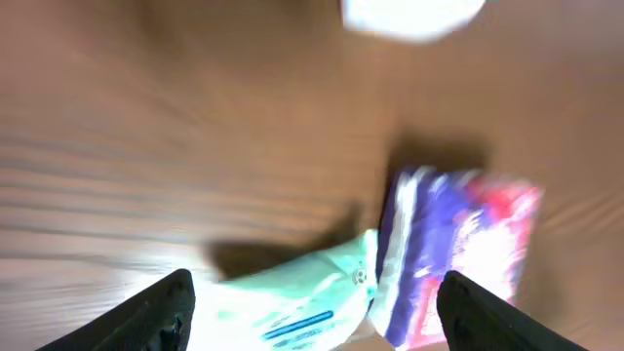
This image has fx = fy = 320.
> Determine if the end effector, advanced 15 centimeters along its pointing direction, would still be short of the purple packet located at x=458, y=254. Return a boolean.
false
> Q: lateral offset of the purple packet located at x=458, y=254 from the end effector's fingertips. Report lengths in cm. Reply in plain English.
10.0 centimeters right.
> please estimate depth for the green packet located at x=292, y=314
Report lengths in cm. Reply in plain English.
It's about 19.3 centimeters away.
> Estimate the left/right move needed to align the gripper with the green packet located at x=292, y=314. Report lengths in cm. Reply in plain English.
1.3 centimeters left.
> How far above or below the gripper's pointing line is the green packet located at x=292, y=314 in the wrist camera image (cm)? Reply in plain English.
Go 8.8 centimeters down.
